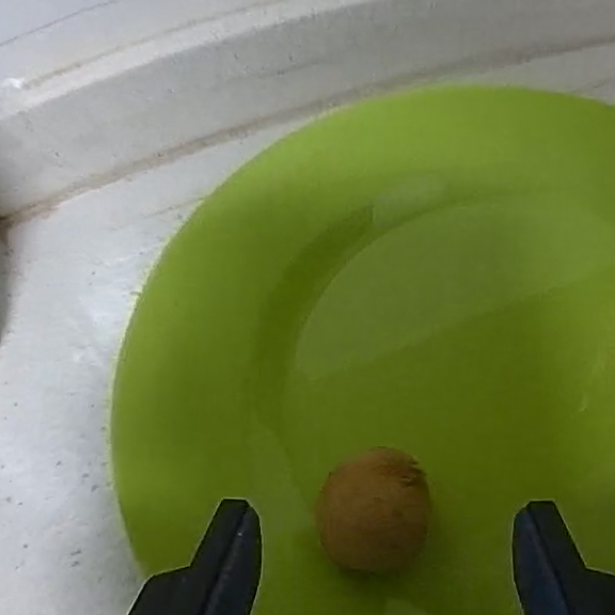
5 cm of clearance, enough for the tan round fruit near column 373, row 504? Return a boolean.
True
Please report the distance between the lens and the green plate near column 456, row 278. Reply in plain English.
About 19.3 cm from the camera.
